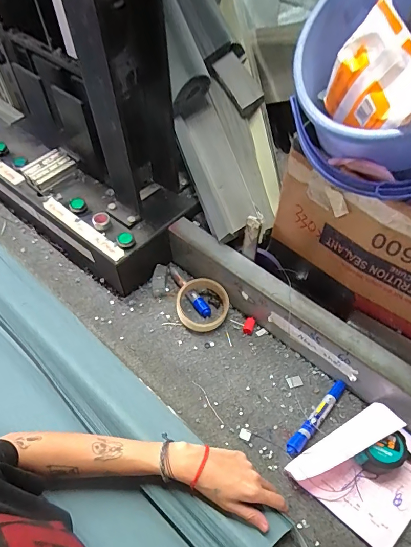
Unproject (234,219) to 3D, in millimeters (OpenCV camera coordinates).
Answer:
(49, -75, 653)

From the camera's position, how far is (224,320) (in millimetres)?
588

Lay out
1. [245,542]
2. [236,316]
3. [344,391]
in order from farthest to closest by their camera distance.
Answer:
1. [236,316]
2. [344,391]
3. [245,542]

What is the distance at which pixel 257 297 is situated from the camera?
0.545 metres

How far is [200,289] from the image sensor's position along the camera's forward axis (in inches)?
24.74

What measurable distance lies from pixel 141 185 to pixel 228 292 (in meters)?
0.255

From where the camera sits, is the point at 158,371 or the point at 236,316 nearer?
the point at 158,371

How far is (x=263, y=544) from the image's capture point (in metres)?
0.342

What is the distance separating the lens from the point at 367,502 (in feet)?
1.294

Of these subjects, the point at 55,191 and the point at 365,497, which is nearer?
the point at 365,497

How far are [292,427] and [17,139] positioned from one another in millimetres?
757

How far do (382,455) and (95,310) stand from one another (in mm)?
491

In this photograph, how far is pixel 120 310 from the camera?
0.611m

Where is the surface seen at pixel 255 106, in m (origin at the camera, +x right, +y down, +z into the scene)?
(0.081, -0.251, 0.688)

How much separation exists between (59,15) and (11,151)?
0.309m

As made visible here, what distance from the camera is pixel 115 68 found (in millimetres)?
548

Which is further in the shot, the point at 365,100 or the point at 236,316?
the point at 236,316

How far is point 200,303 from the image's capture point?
1.969 ft

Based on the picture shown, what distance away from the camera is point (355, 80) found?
393mm

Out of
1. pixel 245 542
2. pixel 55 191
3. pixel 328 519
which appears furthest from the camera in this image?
pixel 55 191

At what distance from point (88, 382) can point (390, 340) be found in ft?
1.460

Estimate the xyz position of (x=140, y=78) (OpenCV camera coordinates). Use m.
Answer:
(-0.088, -0.242, 0.569)

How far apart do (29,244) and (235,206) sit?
0.400 m
